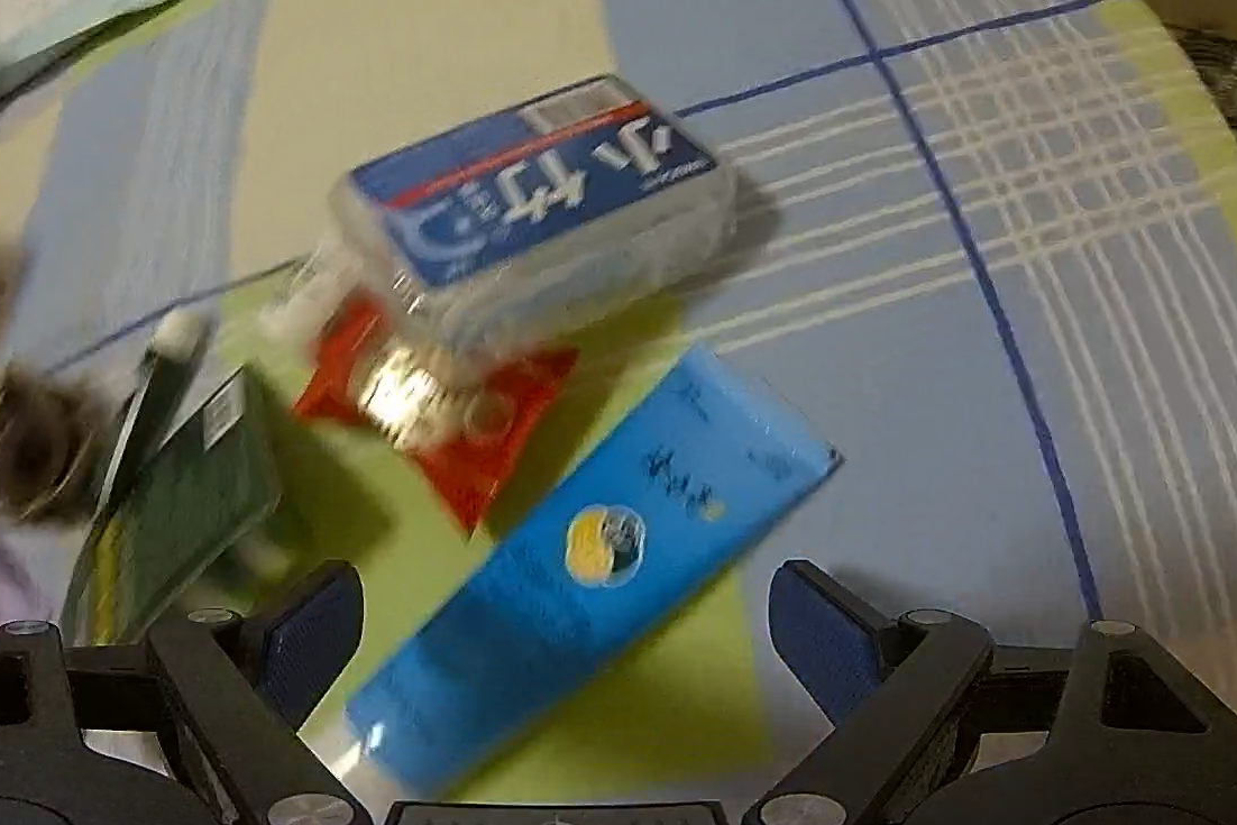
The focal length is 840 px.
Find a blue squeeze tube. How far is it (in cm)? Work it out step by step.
Location: (711, 459)
Edge pixels: (507, 537), (623, 650)
Size in pixels = sqrt((623 - 507)^2 + (650 - 537)^2) = 162 px
Physical size ≈ 3.6 cm
Depth = focal length * physical size / size in pixels = 840 * 3.6 / 162 = 18.7 cm
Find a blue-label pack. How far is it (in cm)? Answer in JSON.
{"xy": [504, 231], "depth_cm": 17.9}
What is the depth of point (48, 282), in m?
0.326
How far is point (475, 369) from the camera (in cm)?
18.9
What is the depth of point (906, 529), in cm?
17.4
